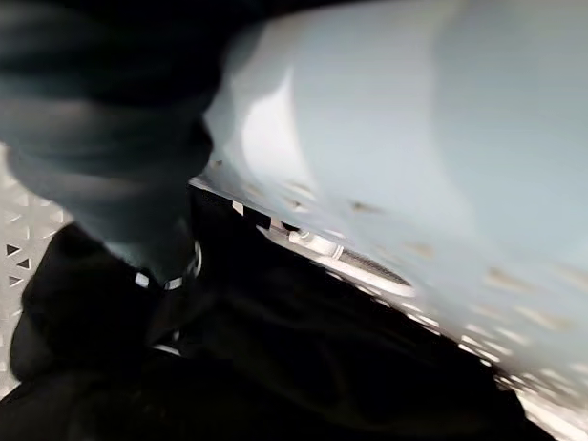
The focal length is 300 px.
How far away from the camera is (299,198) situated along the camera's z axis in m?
0.072

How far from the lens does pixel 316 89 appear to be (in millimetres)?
53

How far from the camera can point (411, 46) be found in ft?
0.144

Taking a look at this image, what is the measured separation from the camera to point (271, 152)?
0.065m

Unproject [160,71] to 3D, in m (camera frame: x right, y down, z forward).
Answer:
(-0.022, -0.025, 0.050)

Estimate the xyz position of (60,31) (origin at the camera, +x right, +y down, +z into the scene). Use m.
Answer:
(-0.033, -0.027, 0.042)

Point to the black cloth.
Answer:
[275,373]

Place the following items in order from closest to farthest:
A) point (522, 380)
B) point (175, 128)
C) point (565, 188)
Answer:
point (565, 188) < point (175, 128) < point (522, 380)

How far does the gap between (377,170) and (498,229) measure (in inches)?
0.74

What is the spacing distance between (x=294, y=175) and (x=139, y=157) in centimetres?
3.1

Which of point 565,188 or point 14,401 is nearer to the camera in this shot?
point 565,188

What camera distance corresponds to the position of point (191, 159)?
0.066 meters

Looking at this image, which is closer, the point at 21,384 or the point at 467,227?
the point at 467,227

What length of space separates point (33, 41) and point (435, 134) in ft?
0.194

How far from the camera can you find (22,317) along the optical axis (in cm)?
12.3

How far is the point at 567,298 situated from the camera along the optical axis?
0.149ft

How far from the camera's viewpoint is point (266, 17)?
2.50 inches

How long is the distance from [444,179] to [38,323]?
0.511 ft
